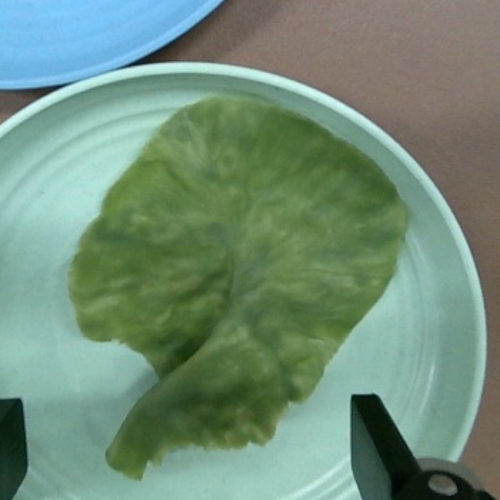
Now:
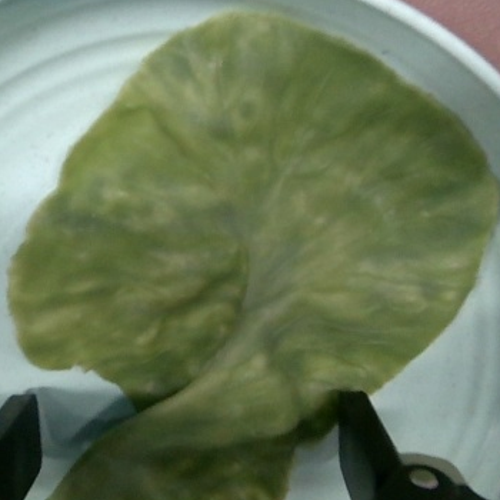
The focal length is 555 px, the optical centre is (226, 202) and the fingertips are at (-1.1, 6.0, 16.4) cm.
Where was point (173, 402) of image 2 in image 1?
[188, 364]
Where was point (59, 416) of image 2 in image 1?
[103, 375]
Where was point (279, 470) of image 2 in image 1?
[268, 412]
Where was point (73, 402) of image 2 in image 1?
[112, 365]
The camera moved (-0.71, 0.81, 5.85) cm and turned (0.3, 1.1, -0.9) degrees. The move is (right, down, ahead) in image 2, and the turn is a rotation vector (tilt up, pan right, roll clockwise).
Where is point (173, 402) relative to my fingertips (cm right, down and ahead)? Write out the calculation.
Match in image 1: (188, 364)
Lens distortion: small
Corrected for the turn = (188, 364) rotated by (-0.3, -1.1, 0.9) degrees = (175, 367)
Parallax in y = 367 - 402 = -35 px
Pixels from centre = 367 - 202 = 165 px
Depth = (focal length * move down - pixels from centre * move ahead) / parallax = (555 * 0.81 - 165 * 5.85) / (-35) = (449.55 - 965.25) / (-35) = -515.7 / (-35) = 14.7 cm
Right of the camera = (x - centre x) * depth / focal length = (173 - 226) * 14.7 / 555 = -1.4 cm
Down from the camera = (y - centre y) * depth / focal length = (402 - 202) * 14.7 / 555 = 5.3 cm
From the fingertips = (right, down, depth) - fingertips = (-1.4, 5.3, 14.7) - (-1.1, 6.0, 16.4) = (-0.3, -0.7, -1.7) cm
Is that point where the fingertips would close? yes
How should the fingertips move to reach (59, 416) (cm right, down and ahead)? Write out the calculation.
Match in image 1: (103, 375)
Lens distortion: small
Corrected for the turn = (103, 375) rotated by (-0.3, -1.1, 0.9) degrees = (89, 377)
Parallax in y = 377 - 416 = -39 px
Pixels from centre = 377 - 202 = 175 px
Depth = (focal length * move down - pixels from centre * move ahead) / parallax = (555 * 0.81 - 175 * 5.85) / (-39) = (449.55 - 1023.75) / (-39) = -574.2 / (-39) = 14.7 cm
Right of the camera = (x - centre x) * depth / focal length = (59 - 226) * 14.7 / 555 = -4.4 cm
Down from the camera = (y - centre y) * depth / focal length = (416 - 202) * 14.7 / 555 = 5.7 cm
From the fingertips = (right, down, depth) - fingertips = (-4.4, 5.7, 14.7) - (-1.1, 6.0, 16.4) = (-3.3, -0.3, -1.7) cm
Is that point where the fingertips would close? maybe
